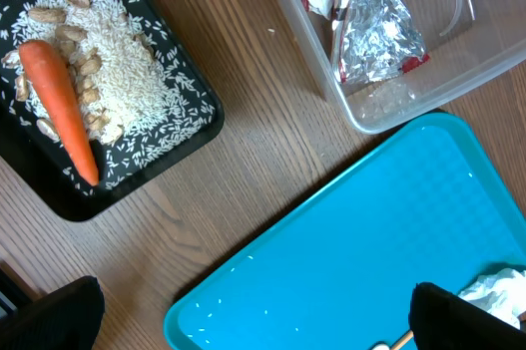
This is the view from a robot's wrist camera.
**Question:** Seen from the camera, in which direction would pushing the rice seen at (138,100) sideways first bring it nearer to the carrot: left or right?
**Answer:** Left

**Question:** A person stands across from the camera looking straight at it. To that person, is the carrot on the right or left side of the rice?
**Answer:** Right

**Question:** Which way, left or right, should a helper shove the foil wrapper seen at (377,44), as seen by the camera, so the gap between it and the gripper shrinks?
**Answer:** Left

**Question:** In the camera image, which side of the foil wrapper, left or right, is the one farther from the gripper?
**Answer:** Right

